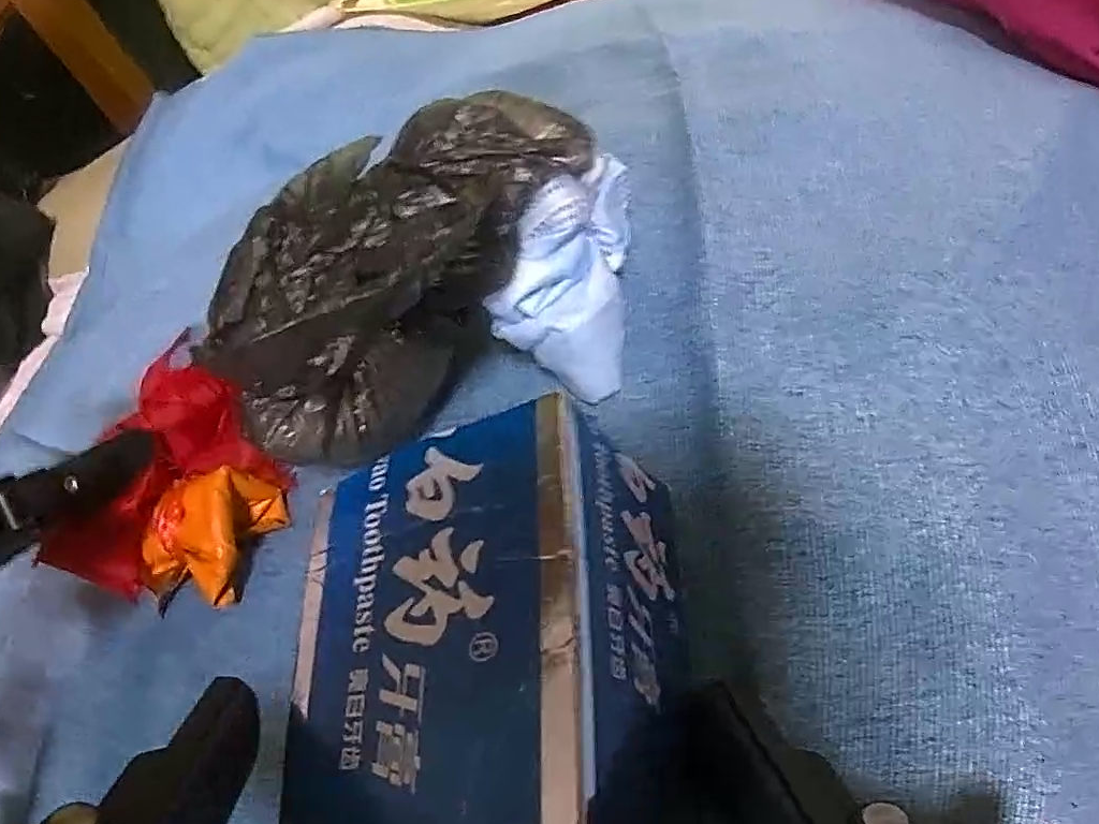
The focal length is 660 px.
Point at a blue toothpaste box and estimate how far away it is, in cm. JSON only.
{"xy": [493, 645], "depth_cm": 9.7}
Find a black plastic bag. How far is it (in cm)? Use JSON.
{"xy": [350, 291], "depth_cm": 14.5}
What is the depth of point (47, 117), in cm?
73.0
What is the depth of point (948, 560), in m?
0.106
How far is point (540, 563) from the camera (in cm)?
10.0
